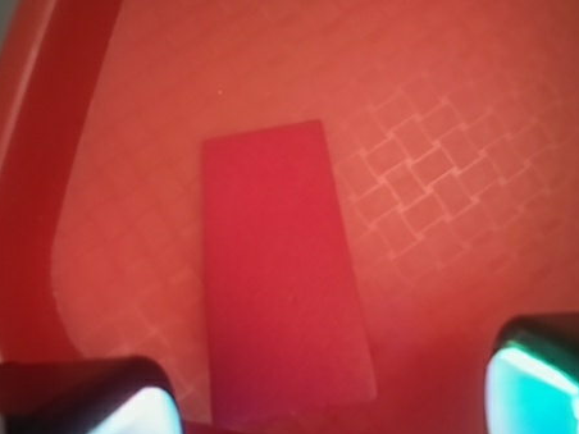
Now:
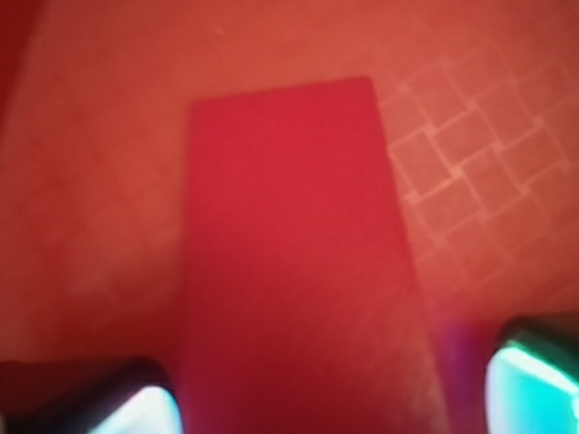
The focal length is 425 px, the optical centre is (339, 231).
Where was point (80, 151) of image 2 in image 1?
[128, 177]
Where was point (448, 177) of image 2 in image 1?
[378, 184]
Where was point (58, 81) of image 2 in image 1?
[111, 129]
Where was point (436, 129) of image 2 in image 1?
[368, 153]
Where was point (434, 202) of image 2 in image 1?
[369, 202]
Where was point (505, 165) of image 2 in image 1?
[416, 175]
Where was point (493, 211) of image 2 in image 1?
[409, 206]
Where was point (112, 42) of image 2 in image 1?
[147, 102]
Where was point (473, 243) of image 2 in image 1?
[396, 228]
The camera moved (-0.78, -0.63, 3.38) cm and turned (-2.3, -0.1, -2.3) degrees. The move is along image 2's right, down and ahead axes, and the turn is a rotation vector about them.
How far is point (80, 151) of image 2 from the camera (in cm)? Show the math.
Same point in image 1: (128, 177)
Lens distortion: too large to triangulate
Depth ~ 6.9 cm
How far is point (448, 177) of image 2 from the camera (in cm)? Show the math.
Same point in image 1: (378, 184)
Lens distortion: small
Corrected for the turn = (378, 184) rotated by (2.3, 0.1, 2.3) degrees = (381, 168)
Shift in x = 381 - 448 = -67 px
Pixels from centre = 381 - 339 = 42 px
Depth = (focal length * move right - pixels from centre * move ahead) / shift = (425 * (-0.78) - 42 * 3.38) / (-67) = (-331.5 - 141.96) / (-67) = -473.46 / (-67) = 7.1 cm
